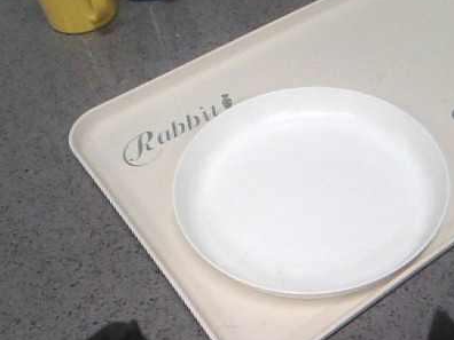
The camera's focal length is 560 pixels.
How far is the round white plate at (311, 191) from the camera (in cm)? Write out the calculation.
True size: about 18.2 cm
Edge pixels: (173, 191), (448, 191)
Apparent size = 448 - 173 = 275 px
Depth = focal length * true size / apparent size = 560 * 18.2 / 275 = 37.1 cm
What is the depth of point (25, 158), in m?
0.434
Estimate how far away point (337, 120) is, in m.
0.430
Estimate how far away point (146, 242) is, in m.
0.368
